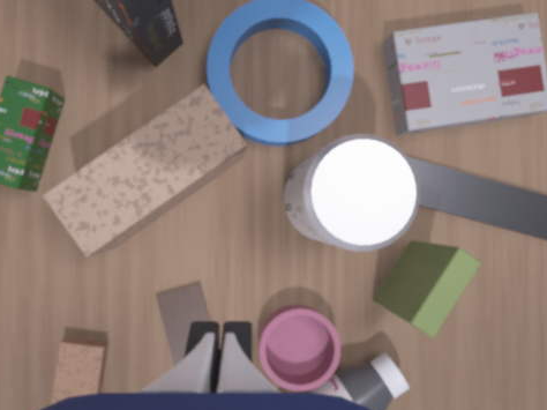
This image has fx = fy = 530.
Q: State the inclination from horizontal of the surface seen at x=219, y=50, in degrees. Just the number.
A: 0
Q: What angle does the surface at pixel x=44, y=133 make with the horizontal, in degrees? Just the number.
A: 90
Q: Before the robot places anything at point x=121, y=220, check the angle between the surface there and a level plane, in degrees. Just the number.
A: 0
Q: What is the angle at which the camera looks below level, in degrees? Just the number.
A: 85
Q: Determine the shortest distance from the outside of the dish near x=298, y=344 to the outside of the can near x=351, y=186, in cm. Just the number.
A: 5
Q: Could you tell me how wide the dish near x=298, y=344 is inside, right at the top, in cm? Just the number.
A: 5
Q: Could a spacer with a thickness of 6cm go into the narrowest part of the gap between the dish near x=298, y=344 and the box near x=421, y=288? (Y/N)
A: N.
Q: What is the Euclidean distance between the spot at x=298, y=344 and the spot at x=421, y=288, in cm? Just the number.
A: 11
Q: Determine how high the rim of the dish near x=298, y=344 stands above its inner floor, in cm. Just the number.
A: 2
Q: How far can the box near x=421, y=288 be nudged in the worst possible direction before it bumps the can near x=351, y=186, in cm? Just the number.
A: 4
